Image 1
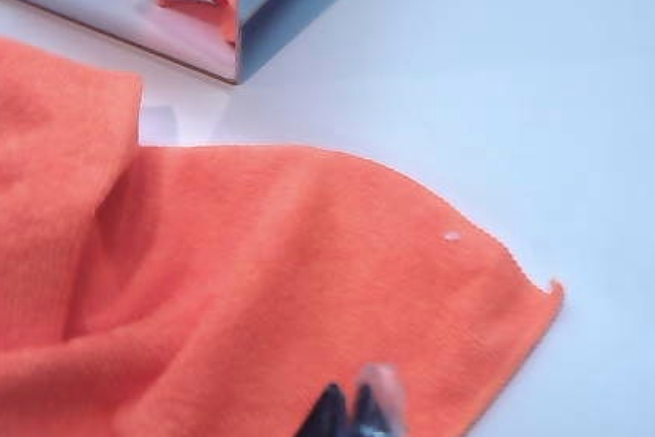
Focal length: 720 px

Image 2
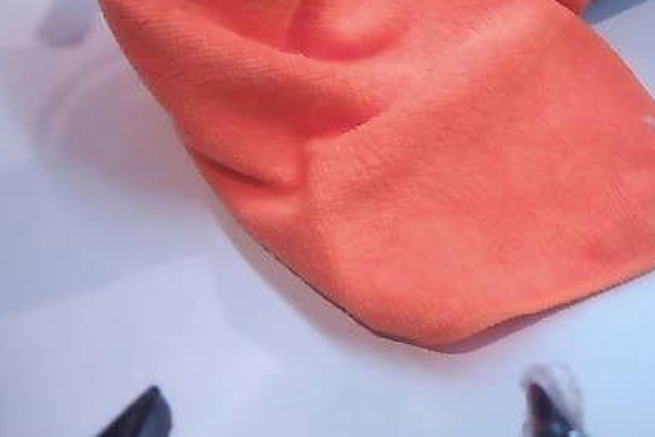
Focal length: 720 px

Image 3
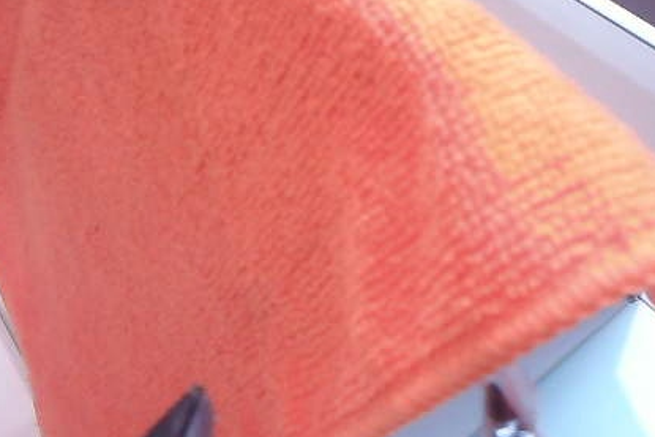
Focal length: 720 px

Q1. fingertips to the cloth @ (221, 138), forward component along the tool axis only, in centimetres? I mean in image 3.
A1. 5.6 cm

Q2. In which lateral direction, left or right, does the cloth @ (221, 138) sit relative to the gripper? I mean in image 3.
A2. Left

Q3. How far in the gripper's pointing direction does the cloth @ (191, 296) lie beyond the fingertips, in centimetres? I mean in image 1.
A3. 13.1 cm

